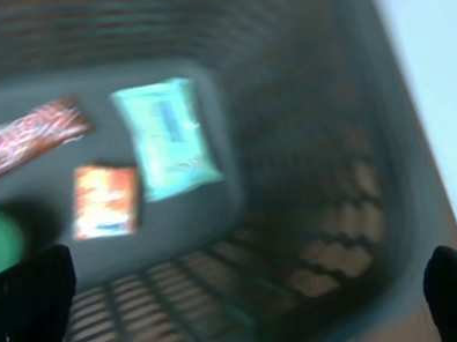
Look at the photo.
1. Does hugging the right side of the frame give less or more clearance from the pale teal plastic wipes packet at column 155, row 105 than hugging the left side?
More.
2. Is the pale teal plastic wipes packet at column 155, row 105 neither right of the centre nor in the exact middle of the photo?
Yes.
